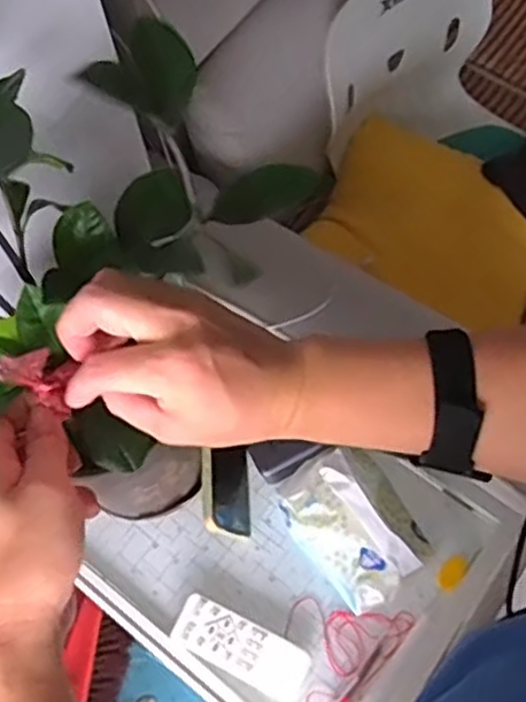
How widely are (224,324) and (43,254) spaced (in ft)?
0.412

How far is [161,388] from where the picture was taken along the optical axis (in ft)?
1.237

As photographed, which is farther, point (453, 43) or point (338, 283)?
point (453, 43)

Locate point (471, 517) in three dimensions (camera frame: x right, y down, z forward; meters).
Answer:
(0.192, 0.153, 0.706)

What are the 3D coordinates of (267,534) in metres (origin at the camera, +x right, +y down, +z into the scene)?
(0.004, 0.173, 0.727)

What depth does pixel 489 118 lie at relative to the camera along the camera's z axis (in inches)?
51.86

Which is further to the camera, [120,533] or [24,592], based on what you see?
[120,533]

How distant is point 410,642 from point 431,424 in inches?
13.84

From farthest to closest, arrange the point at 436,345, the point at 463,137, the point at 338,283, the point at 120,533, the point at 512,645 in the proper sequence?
the point at 463,137 → the point at 338,283 → the point at 120,533 → the point at 512,645 → the point at 436,345

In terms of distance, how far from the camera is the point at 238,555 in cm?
72.3

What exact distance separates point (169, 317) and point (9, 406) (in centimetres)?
12.2

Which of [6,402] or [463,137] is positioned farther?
[463,137]

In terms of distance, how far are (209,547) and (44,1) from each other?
1.592 ft

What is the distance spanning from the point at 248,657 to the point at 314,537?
0.377 ft

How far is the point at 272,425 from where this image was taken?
411 millimetres

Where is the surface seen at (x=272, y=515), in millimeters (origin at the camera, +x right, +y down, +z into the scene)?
(10, 156, 733)

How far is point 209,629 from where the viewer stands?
677 millimetres

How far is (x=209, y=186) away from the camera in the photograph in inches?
42.99

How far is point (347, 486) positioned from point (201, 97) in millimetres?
619

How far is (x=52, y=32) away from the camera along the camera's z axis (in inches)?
19.93

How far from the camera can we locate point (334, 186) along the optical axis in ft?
4.154

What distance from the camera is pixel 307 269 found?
0.900 m

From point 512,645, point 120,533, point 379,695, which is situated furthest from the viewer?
point 120,533
